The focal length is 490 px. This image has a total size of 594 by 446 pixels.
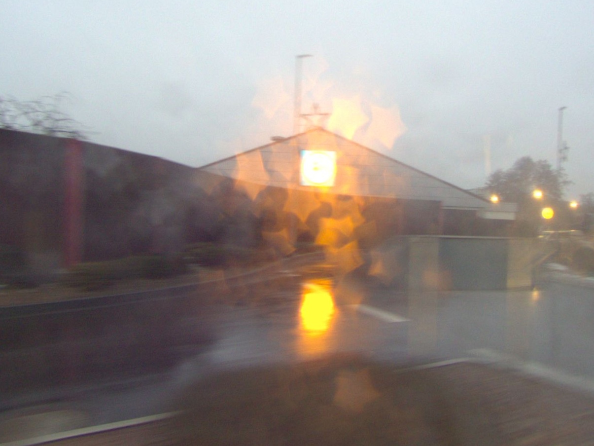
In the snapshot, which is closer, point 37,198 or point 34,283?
point 34,283

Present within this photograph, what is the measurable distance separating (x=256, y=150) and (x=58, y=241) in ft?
81.5

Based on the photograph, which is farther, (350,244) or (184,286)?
(350,244)

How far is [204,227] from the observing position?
14.9 metres

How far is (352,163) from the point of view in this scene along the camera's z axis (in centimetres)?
3536

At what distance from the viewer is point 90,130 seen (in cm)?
1101

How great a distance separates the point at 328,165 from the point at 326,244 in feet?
41.9

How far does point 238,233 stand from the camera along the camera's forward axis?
1480 centimetres

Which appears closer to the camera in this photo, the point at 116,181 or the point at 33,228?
the point at 33,228

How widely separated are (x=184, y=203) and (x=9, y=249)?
455 cm

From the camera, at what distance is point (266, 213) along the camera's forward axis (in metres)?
16.1

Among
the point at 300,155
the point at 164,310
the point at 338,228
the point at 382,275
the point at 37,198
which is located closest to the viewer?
the point at 382,275

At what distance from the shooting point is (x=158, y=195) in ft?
34.0

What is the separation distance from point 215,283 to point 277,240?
8.92 m

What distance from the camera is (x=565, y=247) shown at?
16581 mm

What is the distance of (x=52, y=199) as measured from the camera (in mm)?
10288

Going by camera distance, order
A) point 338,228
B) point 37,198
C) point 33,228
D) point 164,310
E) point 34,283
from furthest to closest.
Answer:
point 338,228, point 164,310, point 37,198, point 33,228, point 34,283

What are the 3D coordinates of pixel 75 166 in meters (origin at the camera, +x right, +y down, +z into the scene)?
(-5.05, -1.23, 10.77)

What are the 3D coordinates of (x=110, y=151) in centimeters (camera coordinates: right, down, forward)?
(-457, -168, 1165)

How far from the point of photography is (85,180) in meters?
11.0

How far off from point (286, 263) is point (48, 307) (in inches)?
330

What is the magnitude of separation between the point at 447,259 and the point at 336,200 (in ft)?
78.5

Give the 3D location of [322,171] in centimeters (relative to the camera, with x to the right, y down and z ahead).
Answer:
(174, -353, 3490)
